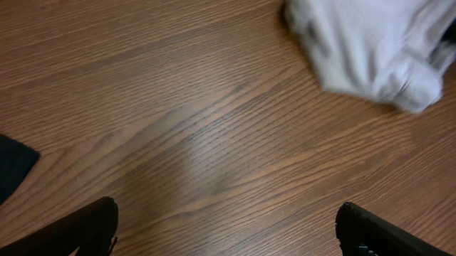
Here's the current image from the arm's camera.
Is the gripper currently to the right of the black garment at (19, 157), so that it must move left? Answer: yep
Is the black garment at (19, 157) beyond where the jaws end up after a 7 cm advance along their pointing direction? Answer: yep
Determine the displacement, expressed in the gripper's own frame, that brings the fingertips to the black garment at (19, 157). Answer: left 23.7 cm, down 7.1 cm and forward 14.7 cm
